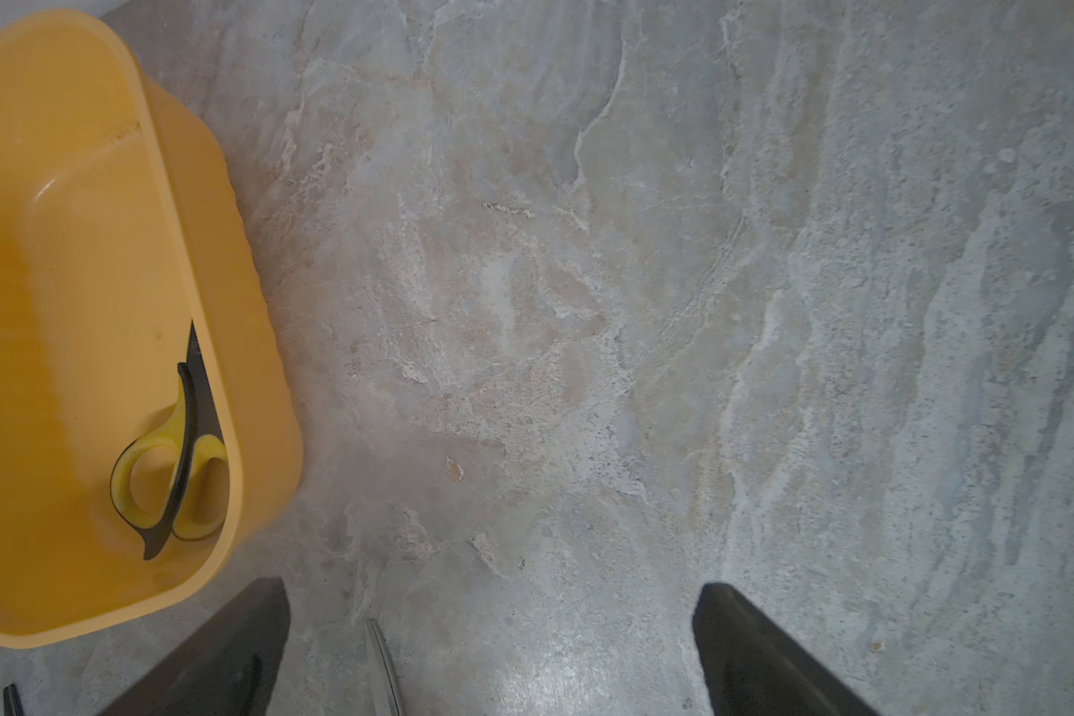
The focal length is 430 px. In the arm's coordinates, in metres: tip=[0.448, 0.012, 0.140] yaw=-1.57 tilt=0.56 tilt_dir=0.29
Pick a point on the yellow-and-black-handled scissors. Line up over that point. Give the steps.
Yellow-and-black-handled scissors: at (188, 433)
Spot straight below the gripper: (538, 475)
Error right in the picture ≈ -0.186 m
Error up in the picture ≈ 0.016 m
Picture right, in the arm's axes = (cos(yaw), sin(yaw)) = (cos(-1.57), sin(-1.57)) = (0.001, -1.000)
Picture up, in the arm's axes = (-sin(yaw), cos(yaw)) = (1.000, 0.001)
Move = error right × picture right + error up × picture up = -0.186 × (0.001, -1.000) + 0.016 × (1.000, 0.001) = (0.016, 0.186) m
New position = tip + move = (0.448, 0.012) + (0.016, 0.186) = (0.464, 0.198) m
Distance to move = √(0.016² + 0.186²) = 0.187 m
Lined up before the move (within 0.02 m)? 0.187 ≥ 0.02, so no
